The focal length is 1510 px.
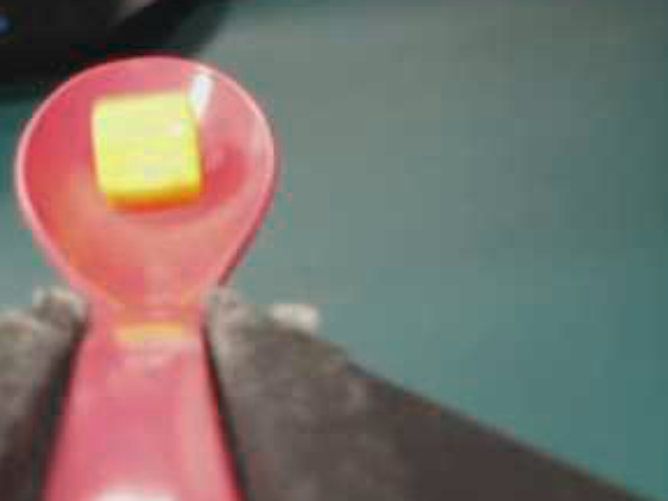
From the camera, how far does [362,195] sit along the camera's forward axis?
0.541 metres

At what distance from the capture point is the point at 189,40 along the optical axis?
2.138 ft

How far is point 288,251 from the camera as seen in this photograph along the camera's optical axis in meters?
0.513

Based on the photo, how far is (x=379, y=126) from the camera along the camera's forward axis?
22.95 inches

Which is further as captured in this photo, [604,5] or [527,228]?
[604,5]

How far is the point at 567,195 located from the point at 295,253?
9.9 cm

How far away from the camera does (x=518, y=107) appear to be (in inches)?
23.31

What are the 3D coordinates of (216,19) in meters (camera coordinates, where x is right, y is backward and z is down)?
(-0.052, -0.669, -0.102)

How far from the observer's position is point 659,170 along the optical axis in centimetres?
54.9

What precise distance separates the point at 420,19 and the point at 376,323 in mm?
223

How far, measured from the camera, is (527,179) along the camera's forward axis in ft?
1.796

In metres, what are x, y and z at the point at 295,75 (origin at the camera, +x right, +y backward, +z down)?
(-0.016, -0.621, -0.072)

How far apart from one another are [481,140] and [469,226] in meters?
0.059

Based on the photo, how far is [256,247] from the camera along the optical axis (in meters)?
0.516

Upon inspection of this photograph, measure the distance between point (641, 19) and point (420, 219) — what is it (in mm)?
184

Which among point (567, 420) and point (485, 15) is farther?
point (485, 15)

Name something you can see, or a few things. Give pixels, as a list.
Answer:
- block (147, 154)

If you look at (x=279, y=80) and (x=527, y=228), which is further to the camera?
(x=279, y=80)
